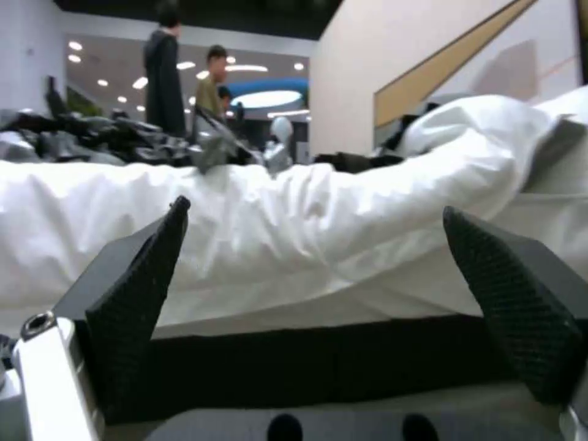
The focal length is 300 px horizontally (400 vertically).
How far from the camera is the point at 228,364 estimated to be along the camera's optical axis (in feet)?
1.840

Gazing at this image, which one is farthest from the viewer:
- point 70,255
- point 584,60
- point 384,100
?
point 384,100

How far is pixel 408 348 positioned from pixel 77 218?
0.635 metres

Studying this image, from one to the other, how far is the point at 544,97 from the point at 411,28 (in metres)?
1.202

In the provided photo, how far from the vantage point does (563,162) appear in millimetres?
787

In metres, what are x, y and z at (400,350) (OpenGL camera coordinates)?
(0.224, -0.203, -0.624)

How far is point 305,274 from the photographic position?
1.691ft

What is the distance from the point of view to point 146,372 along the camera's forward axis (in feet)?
1.747

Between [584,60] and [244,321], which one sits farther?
[584,60]

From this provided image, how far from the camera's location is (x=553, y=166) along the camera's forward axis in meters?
0.798

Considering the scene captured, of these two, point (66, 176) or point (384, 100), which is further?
point (384, 100)

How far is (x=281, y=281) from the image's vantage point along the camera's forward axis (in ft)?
1.658

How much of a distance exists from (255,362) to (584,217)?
798 mm

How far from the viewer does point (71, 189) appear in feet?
1.514

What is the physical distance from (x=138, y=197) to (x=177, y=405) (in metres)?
0.299

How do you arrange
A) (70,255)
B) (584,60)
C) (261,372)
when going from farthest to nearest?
(584,60)
(261,372)
(70,255)

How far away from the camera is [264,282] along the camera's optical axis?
1.637 feet

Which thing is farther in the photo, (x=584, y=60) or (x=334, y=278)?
(x=584, y=60)

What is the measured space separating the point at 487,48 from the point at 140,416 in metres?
1.557

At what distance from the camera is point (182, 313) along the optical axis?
486 mm

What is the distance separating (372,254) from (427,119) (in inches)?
17.54

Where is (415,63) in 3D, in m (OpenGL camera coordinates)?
(0.795, 0.775, -1.924)

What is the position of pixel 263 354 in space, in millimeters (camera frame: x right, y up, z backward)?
(-59, -191, -572)
